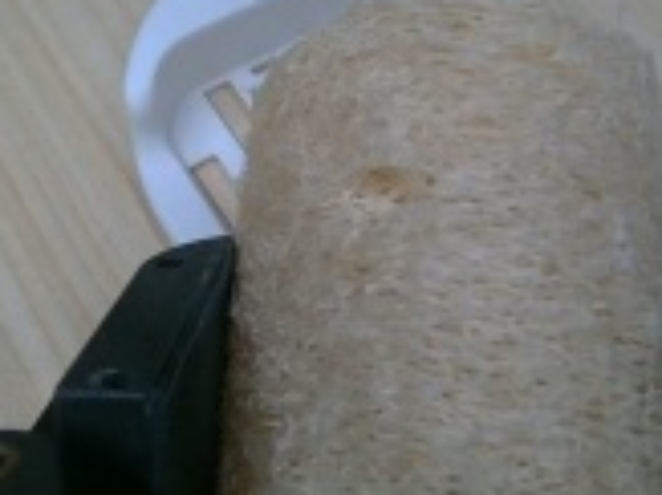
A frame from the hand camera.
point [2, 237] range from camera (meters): 0.14
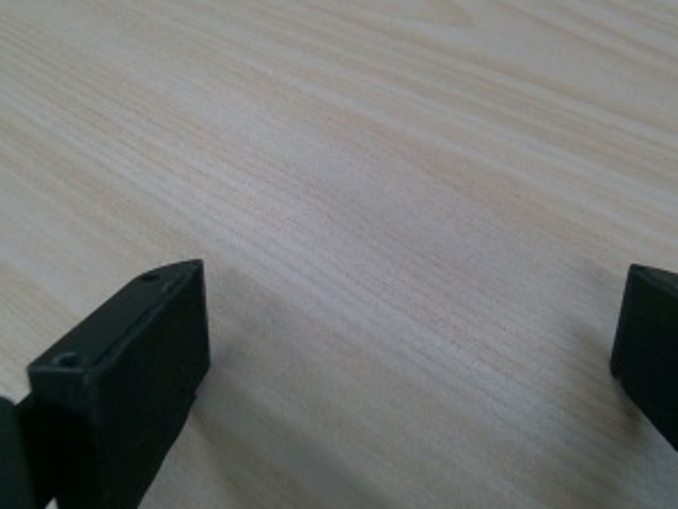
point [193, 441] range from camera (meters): 0.10
